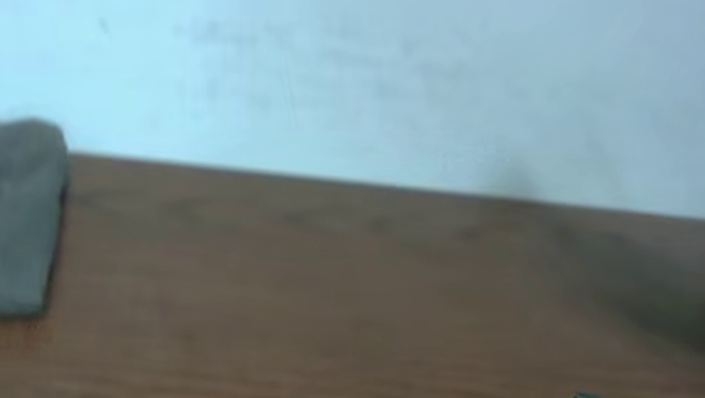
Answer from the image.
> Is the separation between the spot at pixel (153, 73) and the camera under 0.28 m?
Nope
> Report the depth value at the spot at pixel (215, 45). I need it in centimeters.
56.4 cm
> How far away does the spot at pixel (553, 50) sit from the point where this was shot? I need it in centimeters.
68.2 cm
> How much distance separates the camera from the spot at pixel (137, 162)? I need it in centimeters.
58.3 cm
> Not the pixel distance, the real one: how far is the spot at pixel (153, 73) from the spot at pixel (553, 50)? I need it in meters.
0.439 m
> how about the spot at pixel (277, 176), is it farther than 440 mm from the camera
Yep
